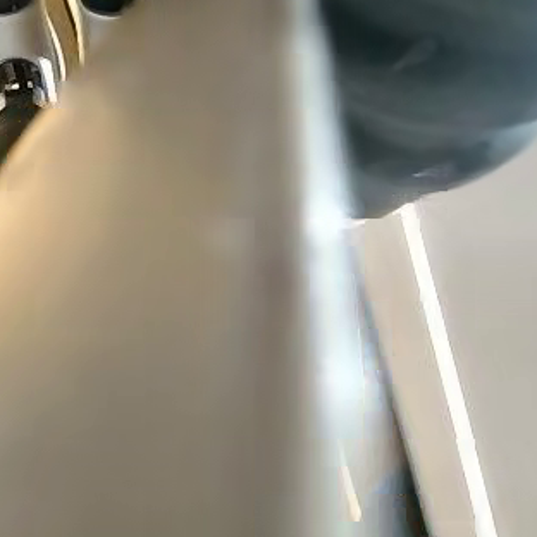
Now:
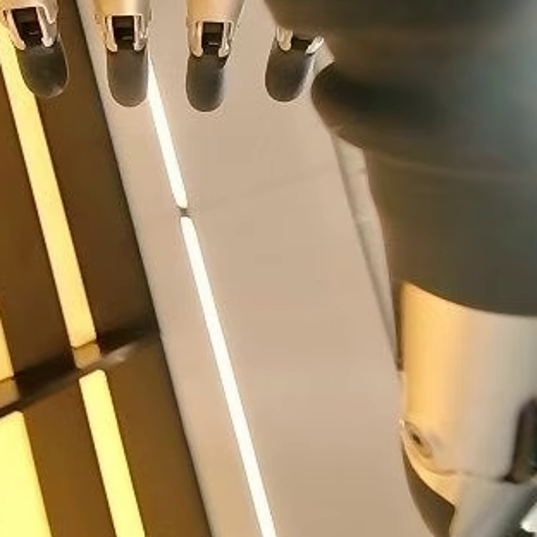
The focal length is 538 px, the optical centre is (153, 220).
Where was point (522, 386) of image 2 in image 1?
moved
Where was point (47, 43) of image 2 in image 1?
on the gripper
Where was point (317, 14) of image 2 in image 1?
on the gripper
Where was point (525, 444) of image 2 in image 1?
on the gripper
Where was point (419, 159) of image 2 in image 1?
on the gripper
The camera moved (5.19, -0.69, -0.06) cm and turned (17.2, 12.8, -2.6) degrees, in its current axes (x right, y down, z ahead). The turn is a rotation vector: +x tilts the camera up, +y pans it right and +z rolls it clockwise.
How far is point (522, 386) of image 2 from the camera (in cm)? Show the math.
Match in image 1: it moved, so can't triangulate
Estimated depth ≈ 6.4 cm
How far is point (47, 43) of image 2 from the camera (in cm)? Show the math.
Match in image 1: it moves with the camera, so can't triangulate
Estimated depth ≈ 14.4 cm
